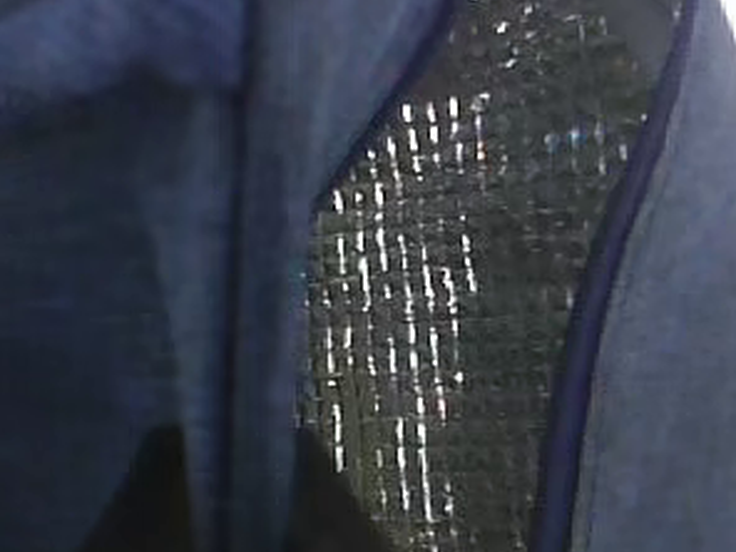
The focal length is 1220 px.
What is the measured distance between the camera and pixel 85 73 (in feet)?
0.314

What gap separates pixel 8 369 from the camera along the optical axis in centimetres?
10.7

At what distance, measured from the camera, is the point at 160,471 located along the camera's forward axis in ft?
0.335

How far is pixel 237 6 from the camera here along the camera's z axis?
9.5cm

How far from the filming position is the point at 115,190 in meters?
0.102

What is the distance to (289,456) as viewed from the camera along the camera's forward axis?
3.99 inches

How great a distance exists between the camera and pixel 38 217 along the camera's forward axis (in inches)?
4.07
